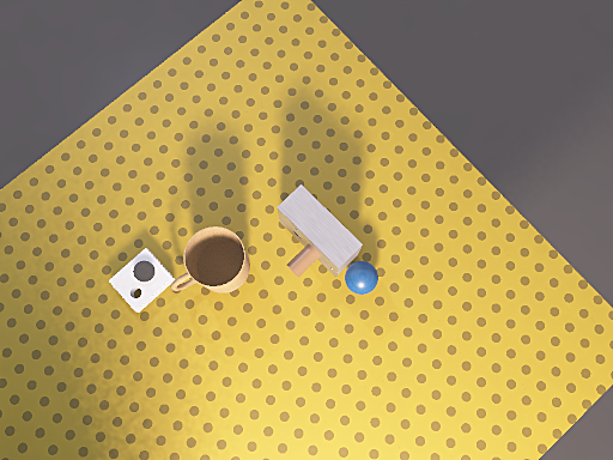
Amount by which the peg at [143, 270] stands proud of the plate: 0.3 in
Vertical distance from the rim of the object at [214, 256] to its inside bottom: 4.1 in
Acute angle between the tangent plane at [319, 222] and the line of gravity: 90 deg
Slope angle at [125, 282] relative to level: 0 deg
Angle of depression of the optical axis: 78 deg
